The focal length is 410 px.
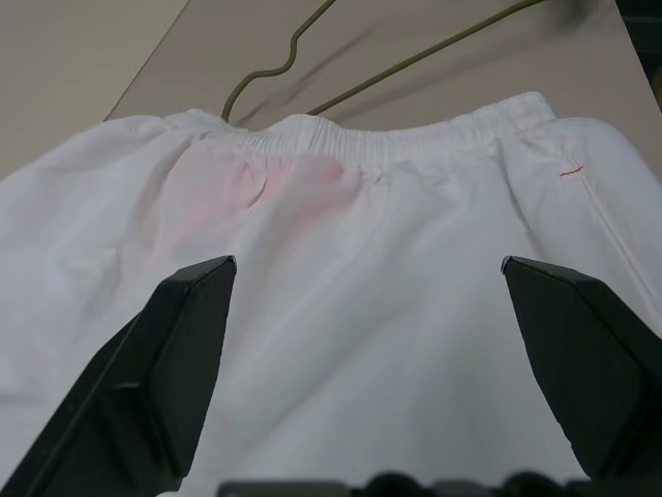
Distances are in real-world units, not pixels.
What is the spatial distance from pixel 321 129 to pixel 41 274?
0.172 meters

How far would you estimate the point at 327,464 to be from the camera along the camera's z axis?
0.455 ft

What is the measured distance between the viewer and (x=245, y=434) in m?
0.146

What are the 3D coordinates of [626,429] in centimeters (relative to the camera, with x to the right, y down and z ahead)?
(4.6, 2.8, 6.3)

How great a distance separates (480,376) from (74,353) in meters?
0.172

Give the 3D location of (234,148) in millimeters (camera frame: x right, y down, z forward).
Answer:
(-59, -61, 246)

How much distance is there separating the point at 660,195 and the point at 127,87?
14.92 inches

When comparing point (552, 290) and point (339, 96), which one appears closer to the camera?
point (552, 290)

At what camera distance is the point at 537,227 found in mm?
176

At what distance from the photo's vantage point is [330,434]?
14.4 centimetres

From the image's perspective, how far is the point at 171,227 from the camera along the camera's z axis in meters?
0.217

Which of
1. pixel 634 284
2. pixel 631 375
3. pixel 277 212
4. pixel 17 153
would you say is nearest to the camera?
pixel 631 375

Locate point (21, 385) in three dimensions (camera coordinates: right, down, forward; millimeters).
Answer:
(-135, 59, 174)

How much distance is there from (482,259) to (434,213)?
0.033 meters

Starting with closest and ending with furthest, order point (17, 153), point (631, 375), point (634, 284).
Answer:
point (631, 375) < point (634, 284) < point (17, 153)

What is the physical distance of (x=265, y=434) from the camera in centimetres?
14.6

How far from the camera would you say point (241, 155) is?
242 millimetres

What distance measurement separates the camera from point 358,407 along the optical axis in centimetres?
14.9

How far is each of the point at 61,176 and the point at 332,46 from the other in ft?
0.690

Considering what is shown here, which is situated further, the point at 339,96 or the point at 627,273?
the point at 339,96

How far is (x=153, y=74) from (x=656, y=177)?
0.364 m

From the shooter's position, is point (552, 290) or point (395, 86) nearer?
point (552, 290)

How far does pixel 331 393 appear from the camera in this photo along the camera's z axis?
0.502ft
